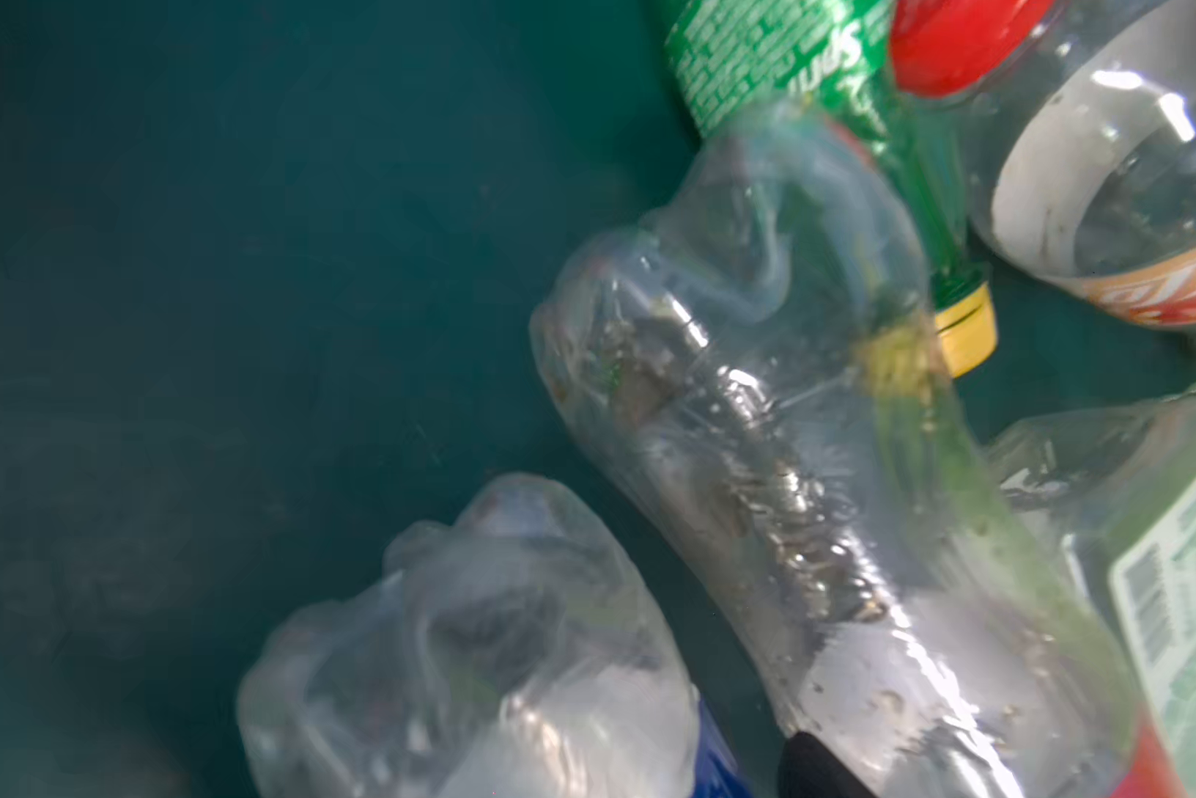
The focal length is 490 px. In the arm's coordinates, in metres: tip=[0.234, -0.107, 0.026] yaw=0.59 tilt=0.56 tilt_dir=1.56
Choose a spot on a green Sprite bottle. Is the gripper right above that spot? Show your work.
Green Sprite bottle: pixel (744, 48)
Spot straight below the gripper: (525, 707)
Offset right in the image ≈ 0.032 m
Offset up in the image ≈ 0.124 m
Image right, in the arm's axes = (cos(yaw), sin(yaw)) = (cos(0.59), sin(0.59)) = (0.831, 0.556)
Image up, in the arm's axes = (-sin(yaw), cos(yaw)) = (-0.556, 0.831)
Move = offset right × image right + offset up × image up = 0.032 × (0.831, 0.556) + 0.124 × (-0.556, 0.831) = (-0.042, 0.121) m
New position = tip + move = (0.234, -0.107) + (-0.042, 0.121) = (0.192, 0.014) m
Length of the move = √((-0.042)² + 0.121²) = 0.128 m
Lined up (within 0.02 m)? 0.128 ≥ 0.02, so no
